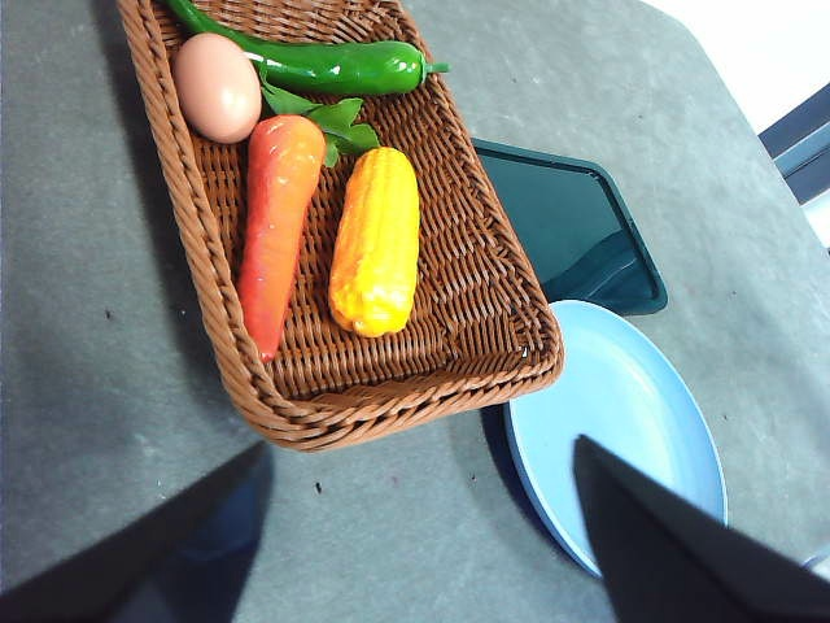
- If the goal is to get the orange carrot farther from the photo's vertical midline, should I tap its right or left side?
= right
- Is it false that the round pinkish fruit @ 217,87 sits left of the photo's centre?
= no
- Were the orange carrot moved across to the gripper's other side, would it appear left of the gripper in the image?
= no
